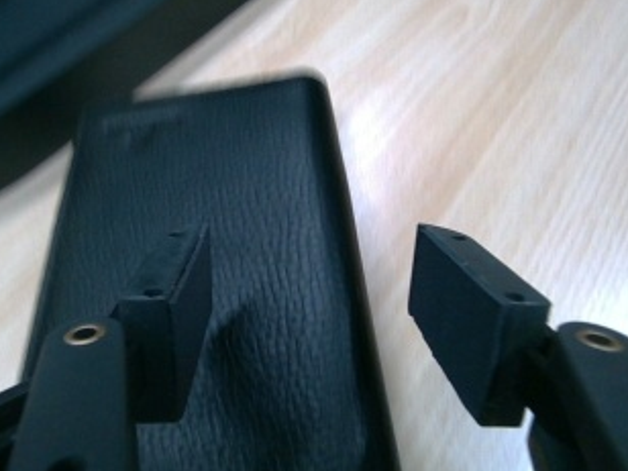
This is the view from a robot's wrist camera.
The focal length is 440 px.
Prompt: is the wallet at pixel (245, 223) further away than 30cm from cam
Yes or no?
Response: no

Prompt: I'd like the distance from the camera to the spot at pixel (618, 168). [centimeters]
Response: Maybe 16.4cm.

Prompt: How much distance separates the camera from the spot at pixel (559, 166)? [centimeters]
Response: Looks like 16.5cm.

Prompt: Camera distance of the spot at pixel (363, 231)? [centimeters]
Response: Depth: 15.0cm.

